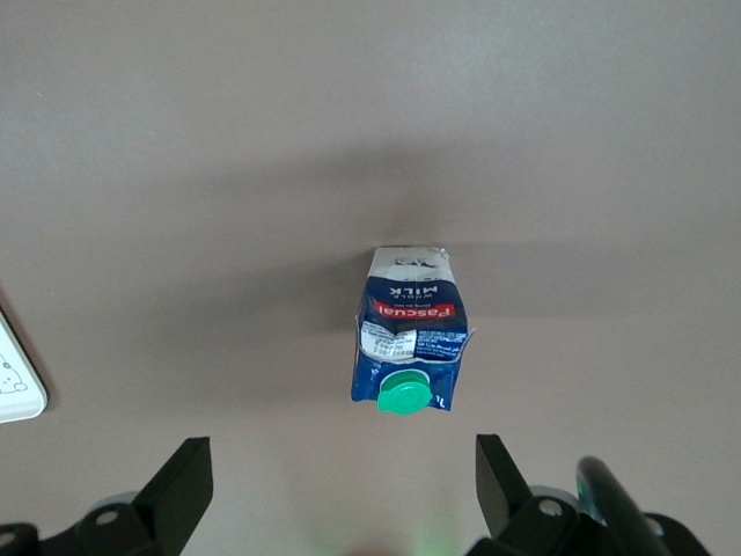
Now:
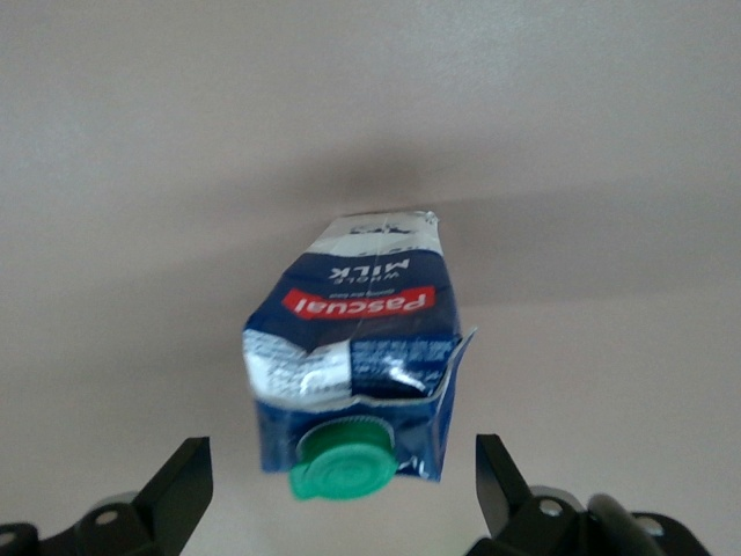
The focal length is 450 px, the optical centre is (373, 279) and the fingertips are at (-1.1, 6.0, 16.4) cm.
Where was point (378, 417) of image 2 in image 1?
[423, 371]
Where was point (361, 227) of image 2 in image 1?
[401, 259]
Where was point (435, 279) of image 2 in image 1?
[454, 300]
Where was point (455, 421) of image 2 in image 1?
[458, 386]
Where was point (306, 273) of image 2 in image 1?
[376, 290]
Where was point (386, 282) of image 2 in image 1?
[425, 299]
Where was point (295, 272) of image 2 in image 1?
[370, 289]
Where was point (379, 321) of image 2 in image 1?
[425, 321]
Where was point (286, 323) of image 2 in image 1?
[379, 319]
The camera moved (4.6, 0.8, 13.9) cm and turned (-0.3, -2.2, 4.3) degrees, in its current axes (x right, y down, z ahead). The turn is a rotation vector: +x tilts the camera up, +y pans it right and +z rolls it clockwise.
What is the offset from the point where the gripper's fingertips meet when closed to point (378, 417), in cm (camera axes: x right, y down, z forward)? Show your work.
Match in image 1: (423, 371)
Lens distortion: small
Corrected for the turn = (423, 371) rotated by (0.3, 2.2, -4.3) degrees = (447, 364)
Parallax in x = 447 - 378 = 69 px
Pixels from centre = 447 - 373 = 74 px
Depth = (focal length × move right - pixels from centre × move ahead) / parallax = (450 × 4.6 - 74 × 13.9) / 69 = (2070 - 1028.6) / 69 = 1041.4 / 69 = 15.1 cm
Right of the camera = (x - centre x) × depth / focal length = (378 - 373) × 15.1 / 450 = 0.2 cm
Down from the camera = (y - centre y) × depth / focal length = (417 - 279) × 15.1 / 450 = 4.6 cm
Offset = (right, down, depth) - fingertips = (0.2, 4.6, 15.1) - (-1.1, 6.0, 16.4) = (1.3, -1.4, -1.3) cm
Between the fingers? maybe
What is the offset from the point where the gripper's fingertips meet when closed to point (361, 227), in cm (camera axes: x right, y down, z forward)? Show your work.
Match in image 1: (401, 259)
Lens distortion: small
Corrected for the turn = (401, 259) rotated by (0.3, 2.2, -4.3) degrees = (417, 254)
Parallax in x = 417 - 361 = 56 px
Pixels from centre = 417 - 373 = 44 px
Depth = (focal length × move right - pixels from centre × move ahead) / parallax = (450 × 4.6 - 44 × 13.9) / 56 = (2070 - 611.6) / 56 = 1458.4 / 56 = 26.0 cm
Right of the camera = (x - centre x) × depth / focal length = (361 - 373) × 26.0 / 450 = -0.7 cm
Down from the camera = (y - centre y) × depth / focal length = (227 - 279) × 26.0 / 450 = -3.0 cm
Offset = (right, down, depth) - fingertips = (-0.7, -3.0, 26.0) - (-1.1, 6.0, 16.4) = (0.4, -9.0, 9.6) cm
Between the fingers? no
